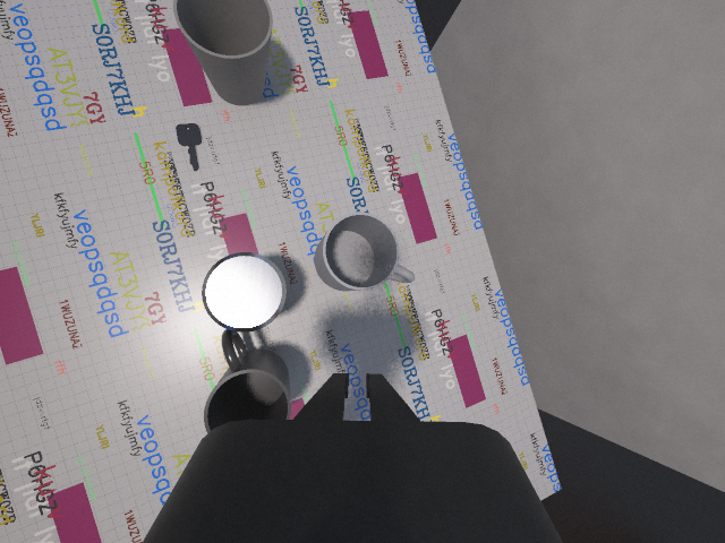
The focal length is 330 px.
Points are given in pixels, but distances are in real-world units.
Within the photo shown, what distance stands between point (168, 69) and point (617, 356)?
2.453ft

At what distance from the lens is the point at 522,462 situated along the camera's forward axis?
47.7 cm

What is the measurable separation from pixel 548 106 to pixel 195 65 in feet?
1.641

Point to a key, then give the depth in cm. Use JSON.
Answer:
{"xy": [189, 140], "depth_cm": 39.6}

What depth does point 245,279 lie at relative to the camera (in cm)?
30.0

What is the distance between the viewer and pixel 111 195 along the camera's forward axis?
0.376 meters

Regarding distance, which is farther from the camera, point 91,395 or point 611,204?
point 611,204

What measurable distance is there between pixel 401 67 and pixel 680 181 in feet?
1.230

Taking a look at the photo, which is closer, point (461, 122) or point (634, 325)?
point (634, 325)

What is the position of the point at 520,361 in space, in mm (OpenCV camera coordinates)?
(235, 134, 487)

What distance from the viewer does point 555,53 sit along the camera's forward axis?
468mm

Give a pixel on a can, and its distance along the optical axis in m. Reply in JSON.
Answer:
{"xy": [244, 292], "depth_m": 0.299}

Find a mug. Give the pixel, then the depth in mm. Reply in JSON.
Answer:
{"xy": [359, 253], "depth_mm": 436}

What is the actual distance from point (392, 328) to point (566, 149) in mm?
376

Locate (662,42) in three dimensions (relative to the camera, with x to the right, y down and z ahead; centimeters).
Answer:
(32.4, -24.8, 35.5)

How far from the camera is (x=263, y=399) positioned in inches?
15.58

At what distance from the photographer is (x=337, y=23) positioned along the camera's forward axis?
455mm

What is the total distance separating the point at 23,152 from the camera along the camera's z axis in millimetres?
359

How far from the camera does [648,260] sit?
43.0 centimetres

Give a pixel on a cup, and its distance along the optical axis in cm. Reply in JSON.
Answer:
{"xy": [229, 37], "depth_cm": 38.6}

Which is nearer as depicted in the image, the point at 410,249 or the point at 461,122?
the point at 410,249
